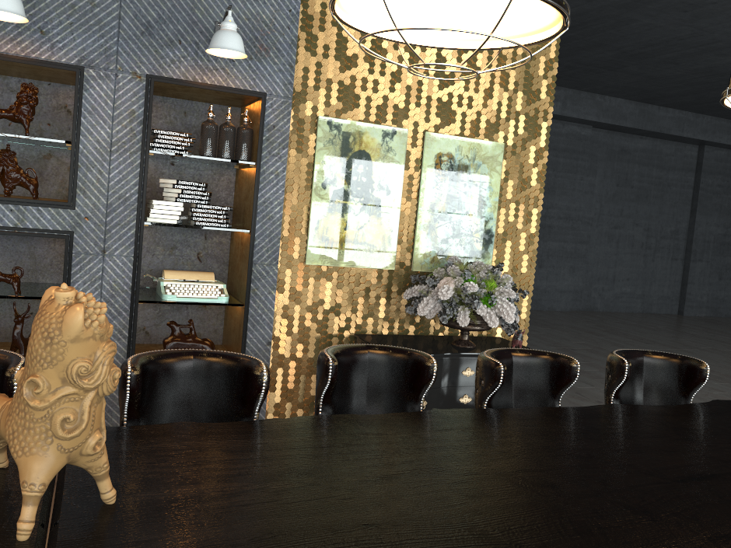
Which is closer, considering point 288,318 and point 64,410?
point 64,410

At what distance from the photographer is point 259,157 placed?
449 cm

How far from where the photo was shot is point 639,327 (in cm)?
1271

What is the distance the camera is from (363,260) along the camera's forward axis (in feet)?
17.0

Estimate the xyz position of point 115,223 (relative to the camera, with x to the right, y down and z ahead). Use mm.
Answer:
(-1543, -312, 4270)

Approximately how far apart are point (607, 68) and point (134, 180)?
29.9 ft

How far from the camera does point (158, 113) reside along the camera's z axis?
4841mm

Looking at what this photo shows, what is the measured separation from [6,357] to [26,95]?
7.86 feet

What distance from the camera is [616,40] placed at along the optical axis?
30.9 ft

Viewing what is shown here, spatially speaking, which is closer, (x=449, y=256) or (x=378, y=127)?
(x=378, y=127)

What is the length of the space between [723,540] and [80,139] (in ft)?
12.6

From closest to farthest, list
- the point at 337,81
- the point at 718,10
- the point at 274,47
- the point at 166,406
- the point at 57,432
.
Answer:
the point at 57,432 < the point at 166,406 < the point at 274,47 < the point at 337,81 < the point at 718,10

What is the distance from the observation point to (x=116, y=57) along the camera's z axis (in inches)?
164

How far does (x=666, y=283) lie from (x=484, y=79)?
11633 mm

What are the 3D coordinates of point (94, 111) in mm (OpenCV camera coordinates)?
(-1629, -978, 4147)

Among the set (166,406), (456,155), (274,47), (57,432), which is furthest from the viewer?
(456,155)

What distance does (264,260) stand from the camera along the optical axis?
465 centimetres

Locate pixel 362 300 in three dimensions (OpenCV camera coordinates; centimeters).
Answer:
(-3, 20, 524)

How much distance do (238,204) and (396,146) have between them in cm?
126

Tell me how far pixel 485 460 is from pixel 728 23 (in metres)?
8.17

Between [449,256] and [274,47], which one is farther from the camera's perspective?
[449,256]

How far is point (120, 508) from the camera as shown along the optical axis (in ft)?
5.26

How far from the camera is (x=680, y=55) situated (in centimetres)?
989
